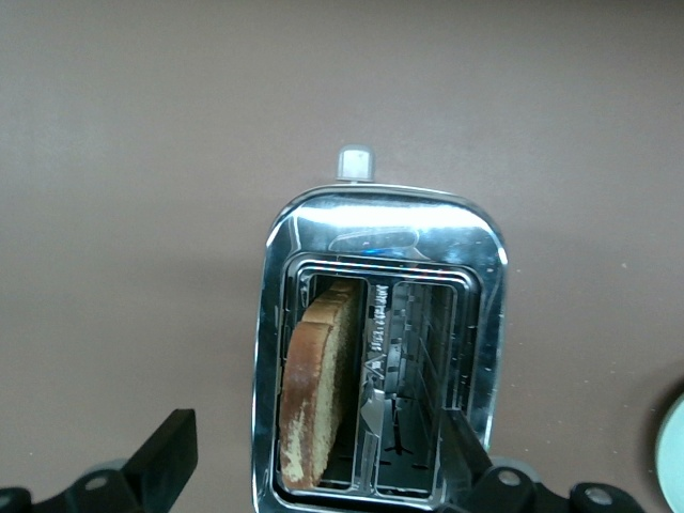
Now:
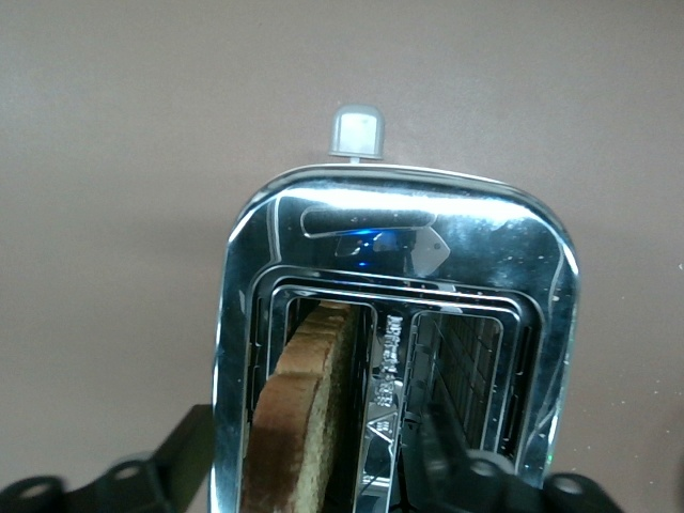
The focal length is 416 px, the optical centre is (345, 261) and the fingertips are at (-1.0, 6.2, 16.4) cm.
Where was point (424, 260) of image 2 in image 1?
[400, 246]
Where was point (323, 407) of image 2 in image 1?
[334, 345]
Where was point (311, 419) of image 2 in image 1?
[326, 348]
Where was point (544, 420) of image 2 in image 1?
[488, 357]
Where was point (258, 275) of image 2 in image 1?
[288, 259]
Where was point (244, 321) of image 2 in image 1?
[278, 292]
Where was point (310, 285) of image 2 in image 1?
[323, 266]
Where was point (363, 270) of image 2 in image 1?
[360, 254]
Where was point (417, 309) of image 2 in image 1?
[397, 280]
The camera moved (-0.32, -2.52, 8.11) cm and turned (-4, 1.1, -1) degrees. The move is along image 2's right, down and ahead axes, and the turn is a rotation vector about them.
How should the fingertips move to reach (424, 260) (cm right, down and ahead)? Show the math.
Match in image 1: (400, 246)
Lens distortion: small
Corrected for the turn = (400, 246) rotated by (4, -1.1, 1) degrees = (393, 218)
Disparity in y = 218 - 260 = -42 px
Pixels from centre = 218 - 261 = -43 px
Depth = (focal length * move down - pixels from centre * move ahead) / disparity = (416 * (-2.52) - (-43) * 8.11) / (-42) = (-1048.32 - (-348.73)) / (-42) = -699.59 / (-42) = 16.7 cm
Right of the camera = (x - centre x) * depth / focal length = (424 - 345) * 16.7 / 416 = 3.2 cm
Down from the camera = (y - centre y) * depth / focal length = (260 - 261) * 16.7 / 416 = 0.0 cm
Offset = (right, down, depth) - fingertips = (3.2, 0.0, 16.7) - (-1.0, 6.2, 16.4) = (4.2, -6.2, 0.3) cm
If I closed now, would that point be between the fingertips? no
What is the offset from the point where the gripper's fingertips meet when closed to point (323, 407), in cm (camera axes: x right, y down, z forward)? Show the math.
Match in image 1: (334, 345)
Lens distortion: small
Corrected for the turn = (334, 345) rotated by (4, -1.1, 1) degrees = (325, 315)
Disparity in y = 315 - 407 = -92 px
Pixels from centre = 315 - 261 = 54 px
Depth = (focal length * move down - pixels from centre * move ahead) / disparity = (416 * (-2.52) - 54 * 8.11) / (-92) = (-1048.32 - 437.94) / (-92) = -1486.26 / (-92) = 16.2 cm
Right of the camera = (x - centre x) * depth / focal length = (323 - 345) * 16.2 / 416 = -0.9 cm
Down from the camera = (y - centre y) * depth / focal length = (407 - 261) * 16.2 / 416 = 5.7 cm
Offset = (right, down, depth) - fingertips = (-0.9, 5.7, 16.2) - (-1.0, 6.2, 16.4) = (0.1, -0.5, -0.2) cm
If I closed now, would that point be between the fingertips? yes
